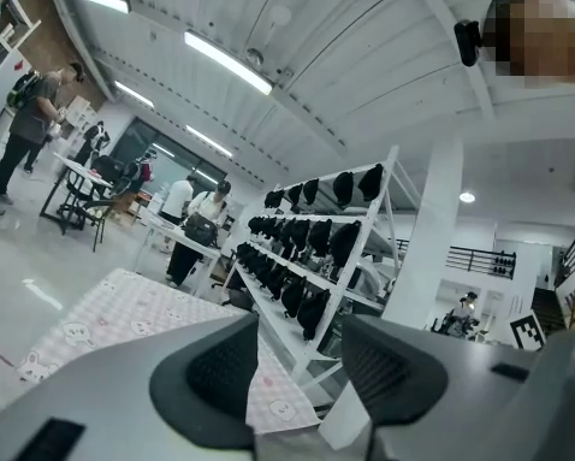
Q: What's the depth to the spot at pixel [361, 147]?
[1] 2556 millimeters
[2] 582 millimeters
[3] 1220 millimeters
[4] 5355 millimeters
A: [1]
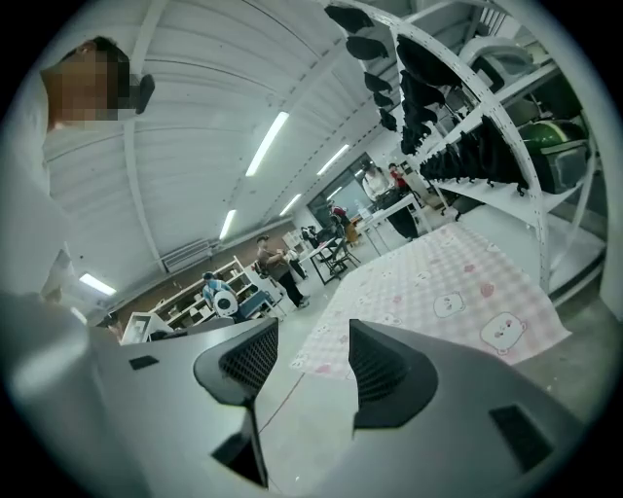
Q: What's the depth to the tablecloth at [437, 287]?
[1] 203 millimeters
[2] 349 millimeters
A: [2]
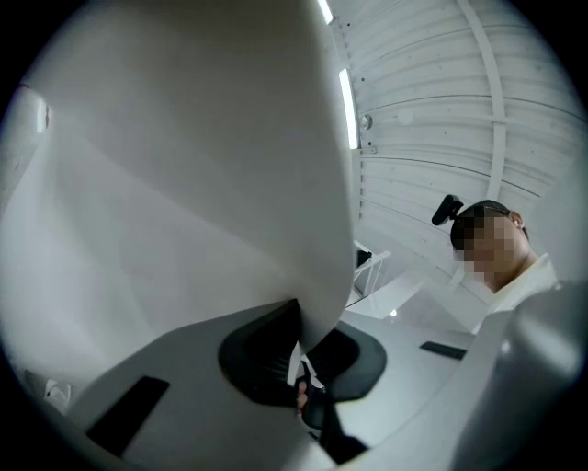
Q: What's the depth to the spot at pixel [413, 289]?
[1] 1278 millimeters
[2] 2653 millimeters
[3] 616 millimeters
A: [1]
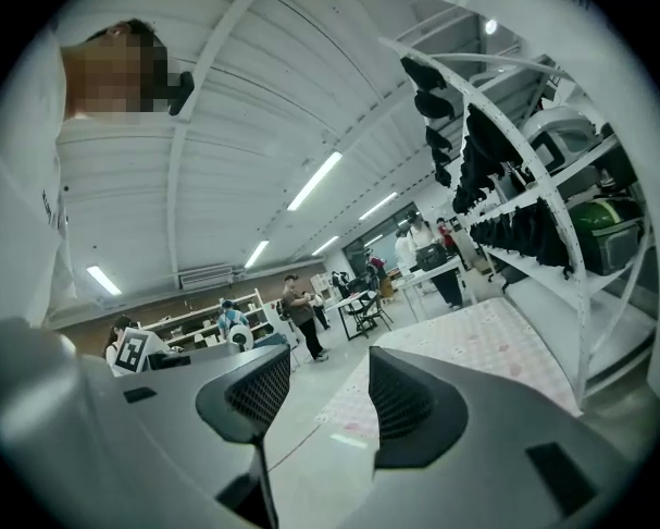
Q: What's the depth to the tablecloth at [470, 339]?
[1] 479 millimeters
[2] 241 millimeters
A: [1]
